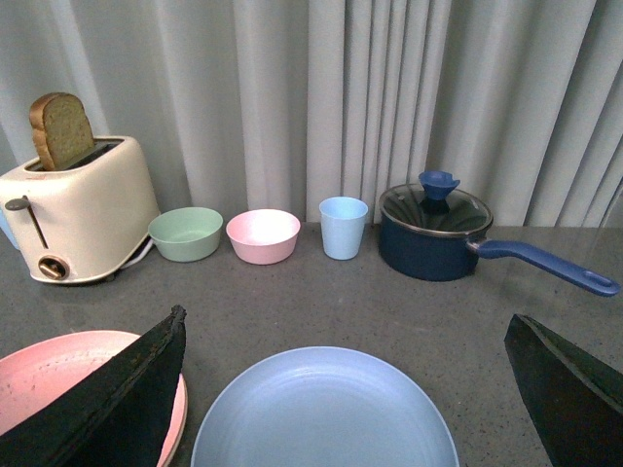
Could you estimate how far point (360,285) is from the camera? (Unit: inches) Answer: around 22.1 inches
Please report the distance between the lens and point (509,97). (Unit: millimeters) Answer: around 622 millimeters
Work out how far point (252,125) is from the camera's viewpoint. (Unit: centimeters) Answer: around 61.6 centimeters
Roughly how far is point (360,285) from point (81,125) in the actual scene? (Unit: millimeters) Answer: around 480 millimeters
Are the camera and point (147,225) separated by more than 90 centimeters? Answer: no
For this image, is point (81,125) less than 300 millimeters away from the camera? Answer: no
